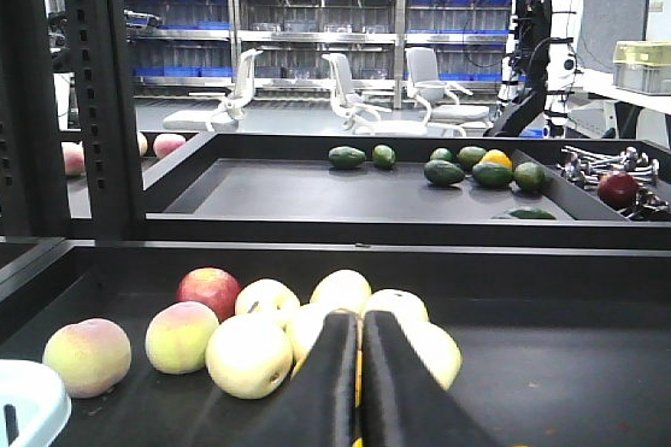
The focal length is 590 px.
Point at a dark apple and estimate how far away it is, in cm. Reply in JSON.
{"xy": [617, 188], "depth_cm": 118.8}
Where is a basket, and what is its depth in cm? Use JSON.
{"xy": [19, 399], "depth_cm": 36.9}
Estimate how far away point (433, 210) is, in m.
1.178
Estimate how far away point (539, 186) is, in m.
1.297
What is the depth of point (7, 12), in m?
0.781
